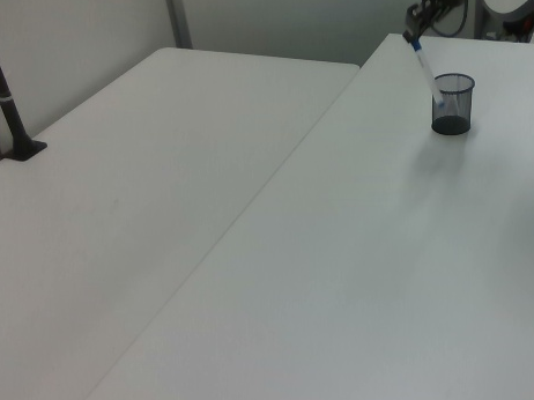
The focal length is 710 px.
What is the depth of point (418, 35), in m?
1.33
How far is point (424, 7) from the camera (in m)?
1.23
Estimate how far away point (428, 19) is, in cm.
126.1
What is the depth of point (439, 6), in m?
1.24
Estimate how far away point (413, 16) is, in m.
1.23
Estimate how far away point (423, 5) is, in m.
1.23
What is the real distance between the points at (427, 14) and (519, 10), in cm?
24.6
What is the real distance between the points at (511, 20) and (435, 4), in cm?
19.8
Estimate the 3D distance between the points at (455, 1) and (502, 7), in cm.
18.1
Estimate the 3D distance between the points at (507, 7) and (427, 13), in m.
0.23
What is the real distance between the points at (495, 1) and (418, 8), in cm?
21.5
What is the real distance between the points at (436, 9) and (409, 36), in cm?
8.4
